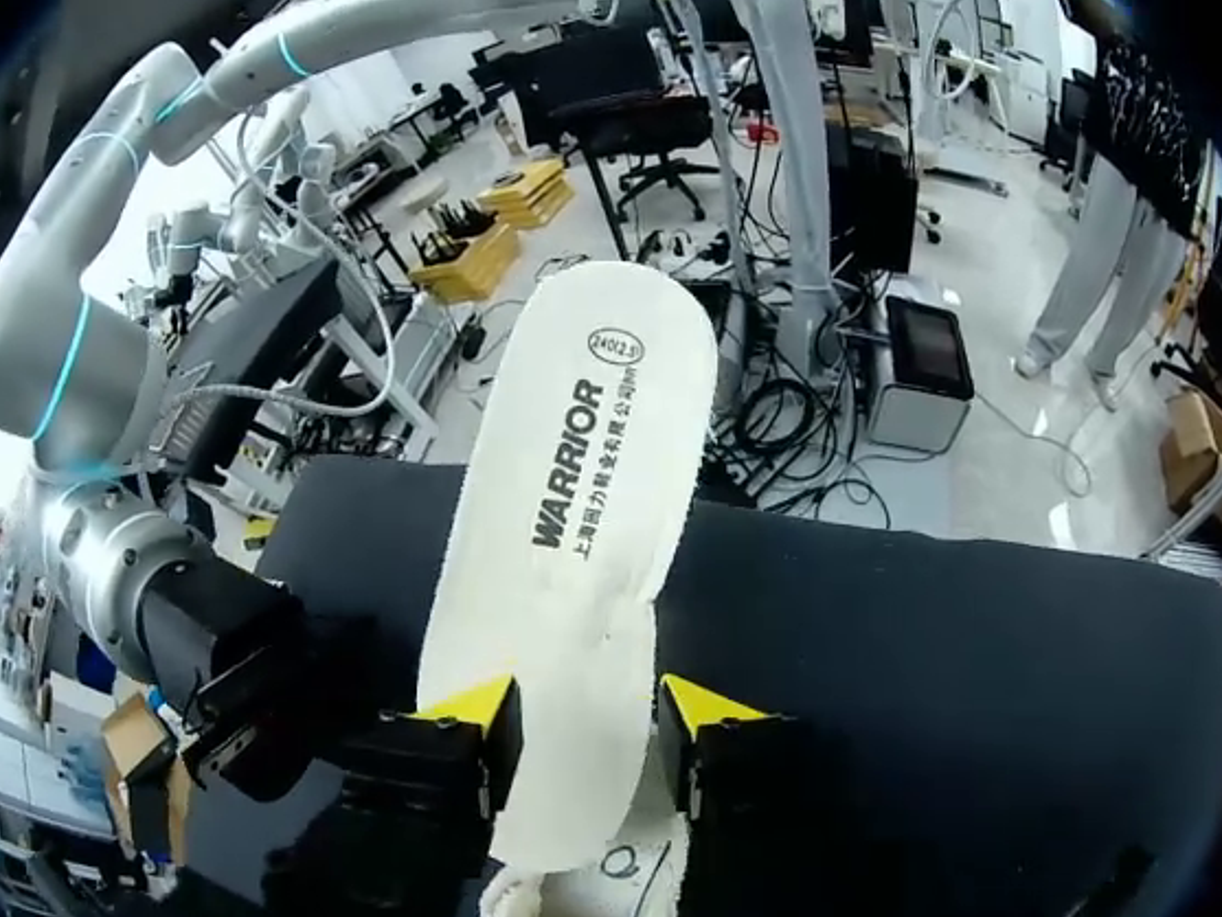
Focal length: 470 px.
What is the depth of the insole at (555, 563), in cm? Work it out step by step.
True span ≈ 6.8 cm
Edge pixels: (449, 543), (662, 583)
Span in pixels = √((662 - 449)² + (583 - 543)²) = 217 px
Distance from the camera = focal length · true span / span in pixels = 470 · 6.8 / 217 = 14.7 cm
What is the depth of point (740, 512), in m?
0.32
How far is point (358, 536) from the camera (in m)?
0.43
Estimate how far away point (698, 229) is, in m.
1.77
